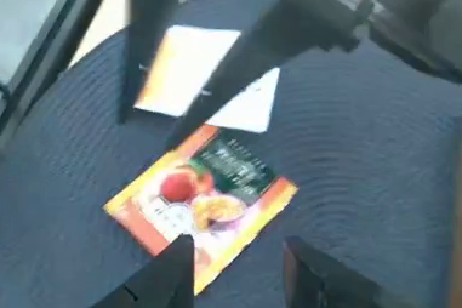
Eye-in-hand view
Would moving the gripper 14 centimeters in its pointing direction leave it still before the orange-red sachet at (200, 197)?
No.
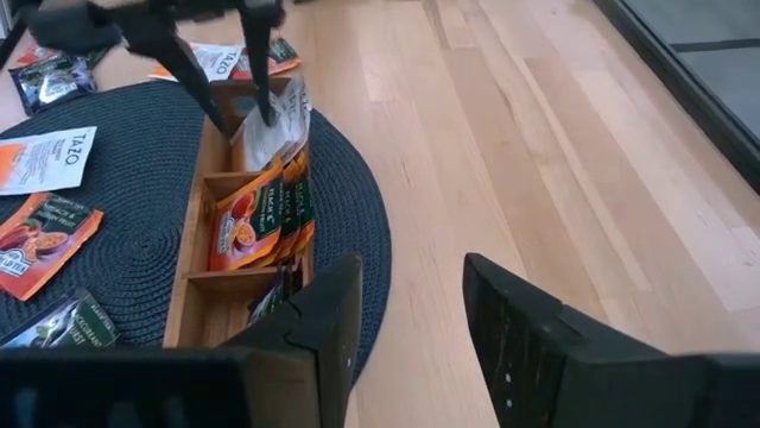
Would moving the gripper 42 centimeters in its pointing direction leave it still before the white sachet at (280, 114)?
No.
